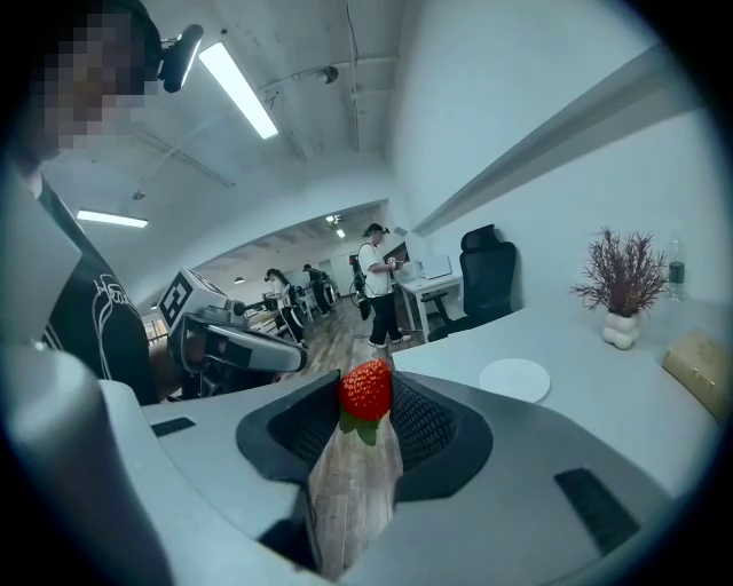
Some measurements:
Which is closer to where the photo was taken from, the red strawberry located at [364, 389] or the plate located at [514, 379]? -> the red strawberry
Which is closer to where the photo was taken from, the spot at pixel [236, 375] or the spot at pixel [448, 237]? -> the spot at pixel [236, 375]
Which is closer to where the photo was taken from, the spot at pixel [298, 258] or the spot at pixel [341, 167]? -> the spot at pixel [341, 167]
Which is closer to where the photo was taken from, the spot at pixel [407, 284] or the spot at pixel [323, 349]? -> the spot at pixel [407, 284]
